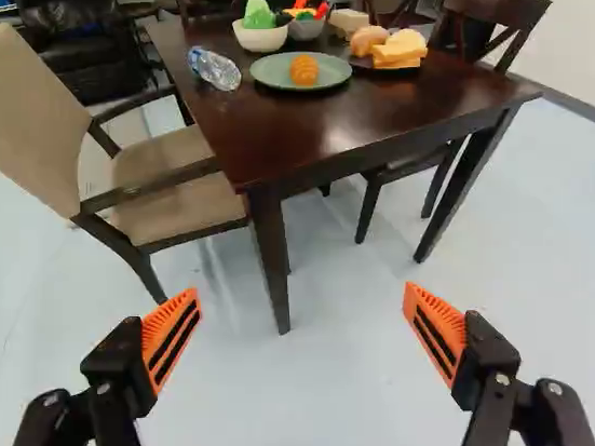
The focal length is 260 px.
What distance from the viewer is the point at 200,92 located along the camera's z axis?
0.619m

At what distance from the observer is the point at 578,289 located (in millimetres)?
991

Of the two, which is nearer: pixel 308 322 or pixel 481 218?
pixel 308 322

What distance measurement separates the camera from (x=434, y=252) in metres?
1.125

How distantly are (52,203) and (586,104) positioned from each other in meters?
3.446

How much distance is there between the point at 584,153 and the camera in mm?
1654

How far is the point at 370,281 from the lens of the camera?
1036 mm

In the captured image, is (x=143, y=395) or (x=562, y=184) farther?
(x=562, y=184)

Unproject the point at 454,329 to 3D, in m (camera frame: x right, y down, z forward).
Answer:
(0.079, 0.054, 0.125)

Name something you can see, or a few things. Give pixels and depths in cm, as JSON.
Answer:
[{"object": "dark desk", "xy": [382, 120], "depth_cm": 51.6}, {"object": "green plate", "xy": [269, 73], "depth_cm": 66.7}]

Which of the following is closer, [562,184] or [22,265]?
[22,265]

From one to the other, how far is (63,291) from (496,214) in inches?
77.71

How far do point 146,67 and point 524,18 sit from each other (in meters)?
2.796

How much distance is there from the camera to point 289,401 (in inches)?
29.93

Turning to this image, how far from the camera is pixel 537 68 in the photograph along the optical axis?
2.387m

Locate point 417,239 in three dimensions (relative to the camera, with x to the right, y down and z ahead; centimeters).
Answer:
(55.2, 7.8, 117.9)

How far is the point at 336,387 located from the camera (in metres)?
0.783

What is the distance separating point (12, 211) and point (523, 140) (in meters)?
3.091
